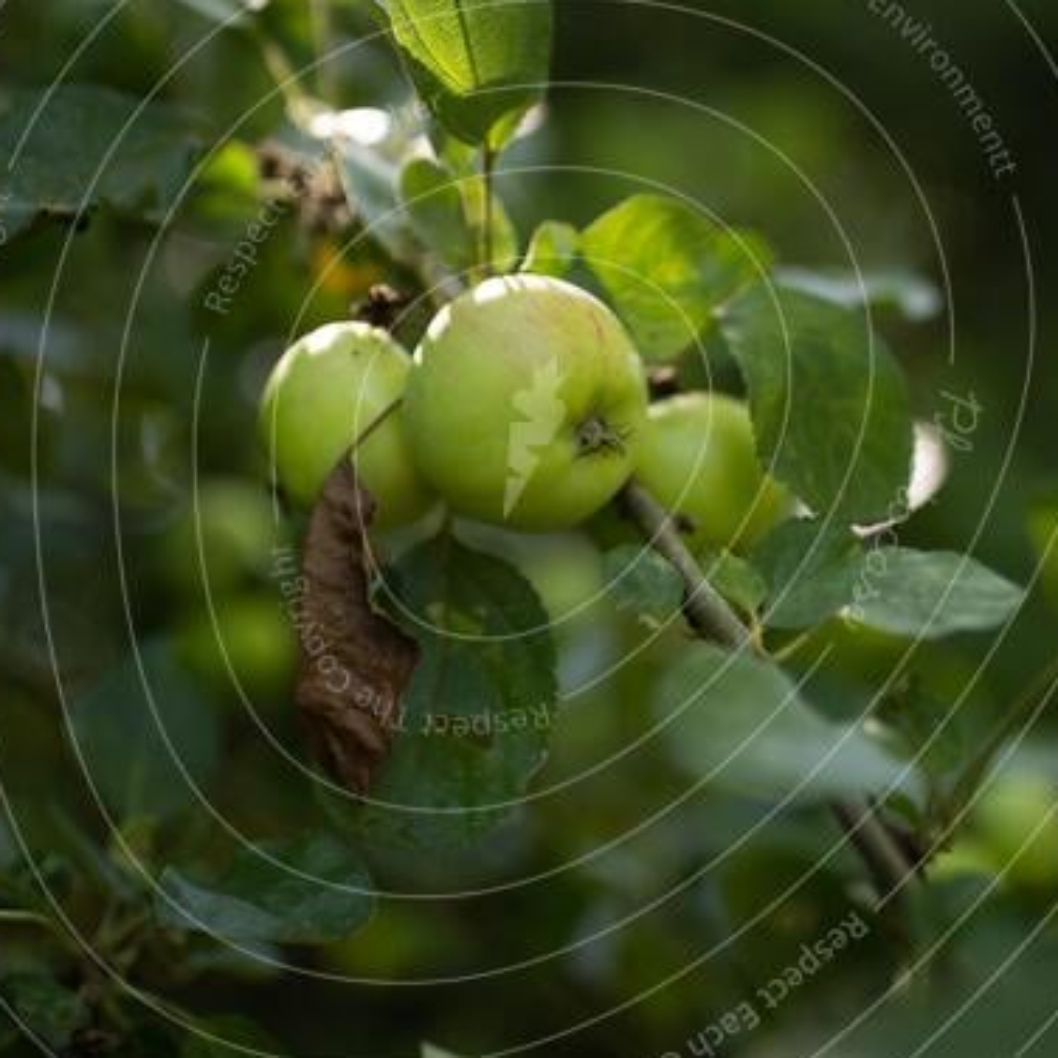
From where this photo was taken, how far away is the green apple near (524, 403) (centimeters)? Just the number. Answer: 59.3
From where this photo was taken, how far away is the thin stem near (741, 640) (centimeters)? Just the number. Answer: 63.3
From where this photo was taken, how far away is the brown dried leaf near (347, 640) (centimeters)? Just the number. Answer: 63.2
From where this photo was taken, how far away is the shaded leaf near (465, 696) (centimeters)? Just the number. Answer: 64.6
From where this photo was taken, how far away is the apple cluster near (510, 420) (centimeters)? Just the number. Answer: 59.2
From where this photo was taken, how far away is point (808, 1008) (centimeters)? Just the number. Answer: 78.5
